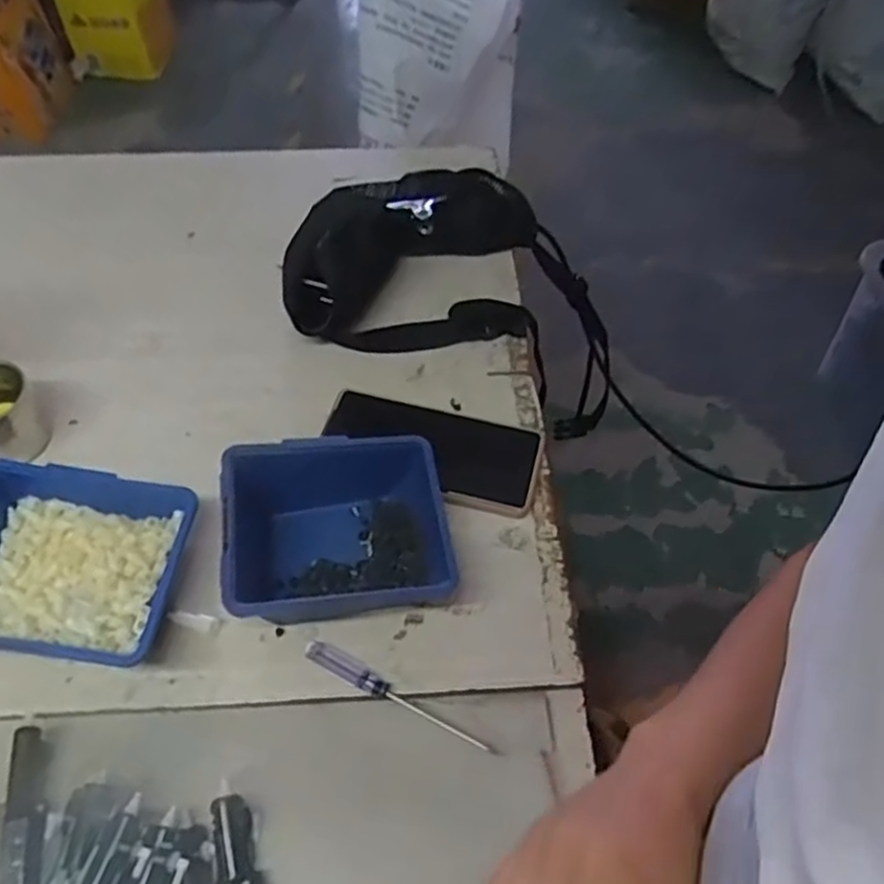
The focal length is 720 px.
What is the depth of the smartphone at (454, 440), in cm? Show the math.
Opposite edges: (323, 428), (534, 476)
True size parallel to the image plane ≈ 16.7 cm
Apparent size = √((534 - 323)² + (476 - 428)²) = 216 px
Distance from the camera = focal length × true size / apparent size = 720 × 16.7 / 216 = 55.7 cm
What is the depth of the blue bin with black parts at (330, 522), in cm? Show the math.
Opposite edges: (221, 533), (450, 533)
True size parallel to the image plane ≈ 15.4 cm
Apparent size = 450 - 221 = 229 px
Distance from the camera = focal length × true size / apparent size = 720 × 15.4 / 229 = 48.4 cm
